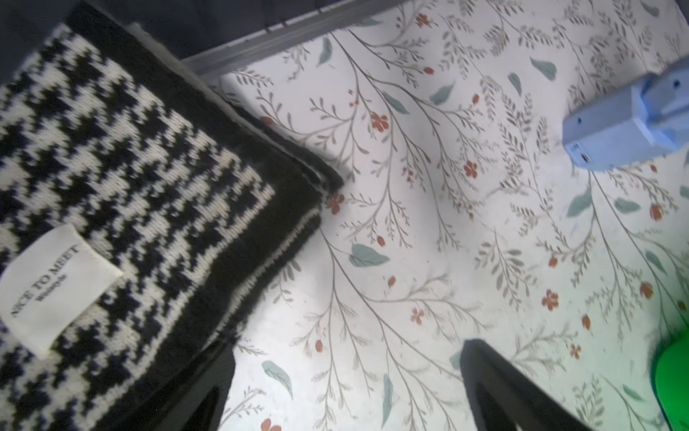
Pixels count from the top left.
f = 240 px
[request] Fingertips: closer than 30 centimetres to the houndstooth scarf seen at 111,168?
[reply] yes
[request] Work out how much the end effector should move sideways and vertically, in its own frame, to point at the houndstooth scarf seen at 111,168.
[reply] left by 12.5 centimetres; up by 5.0 centimetres
